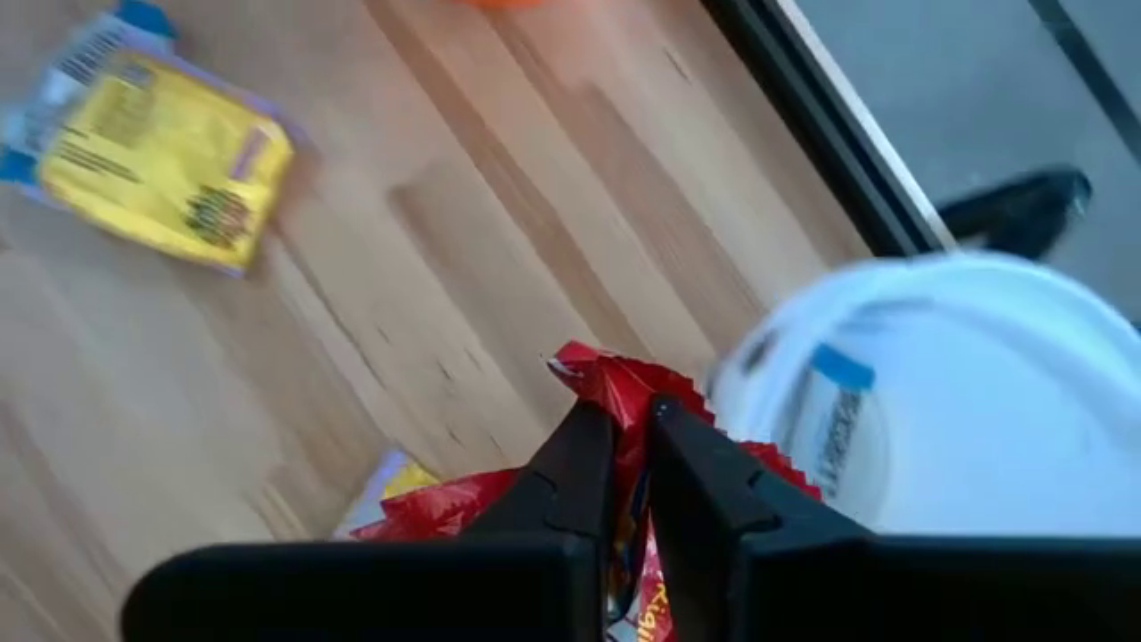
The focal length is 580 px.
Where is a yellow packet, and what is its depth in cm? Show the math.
Location: (168, 157)
Edges: (131, 238), (210, 79)
Size in the image = sqrt((210 - 131)^2 + (238 - 79)^2) = 178 px
Actual size ≈ 7.1 cm
Depth = focal length * actual size / size in the image = 580 * 7.1 / 178 = 23.1 cm
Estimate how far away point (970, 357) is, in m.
0.222
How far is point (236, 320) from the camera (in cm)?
24.5
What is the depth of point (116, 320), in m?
0.238
